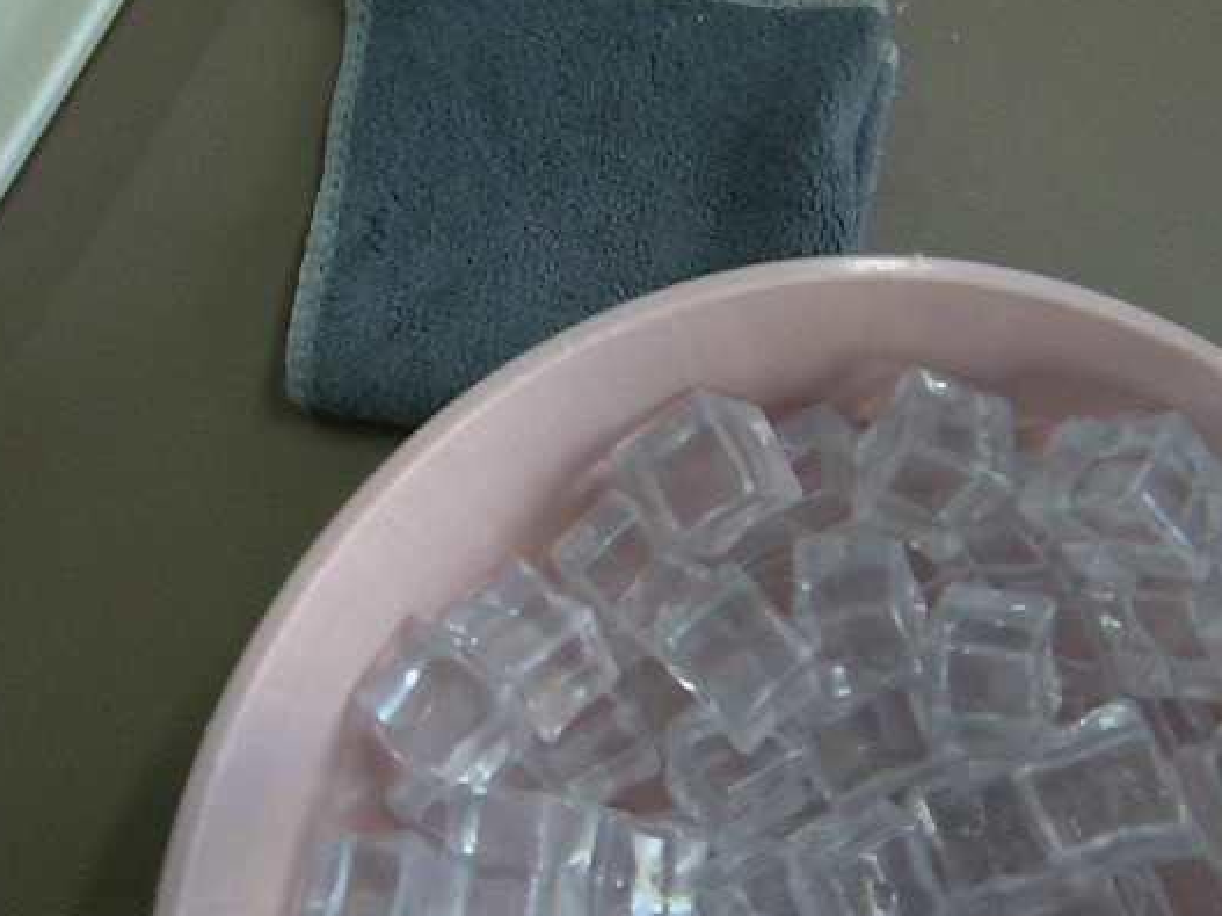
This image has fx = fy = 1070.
Depth estimate for the grey cloth, please. A rough figure will do.
About 248mm from the camera.
How far is the ice at [708, 469] from where the picture was taken? A rough figure will do.
Depth: 188mm.
I'd like to know the width of the ice at [708, 469]. A rough figure will do.
I'd put it at 27mm.
